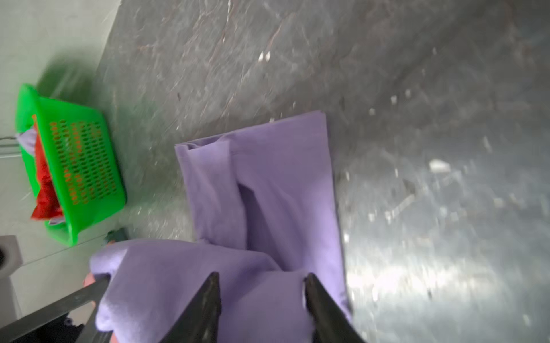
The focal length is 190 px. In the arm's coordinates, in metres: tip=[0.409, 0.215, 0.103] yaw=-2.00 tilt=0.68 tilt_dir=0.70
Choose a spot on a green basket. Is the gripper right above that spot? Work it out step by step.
Green basket: at (73, 131)
Spot straight below the gripper: (318, 220)
Error right in the picture: about -0.415 m
Error up in the picture: about 0.066 m
Picture right, in the arm's axes = (cos(yaw), sin(yaw)) = (cos(-2.00), sin(-2.00)) = (-0.416, -0.909)
Picture up, in the arm's axes = (-sin(yaw), cos(yaw)) = (0.909, -0.416)
Move = error right * picture right + error up * picture up = -0.415 * (-0.416, -0.909) + 0.066 * (0.909, -0.416) = (0.233, 0.350) m
Goal = tip + move = (0.409, 0.215) + (0.233, 0.350) = (0.642, 0.565) m
Distance to move = sqrt(0.233^2 + 0.350^2) = 0.420 m
Lined up (within 0.02 m)? 0.420 >= 0.02, so no
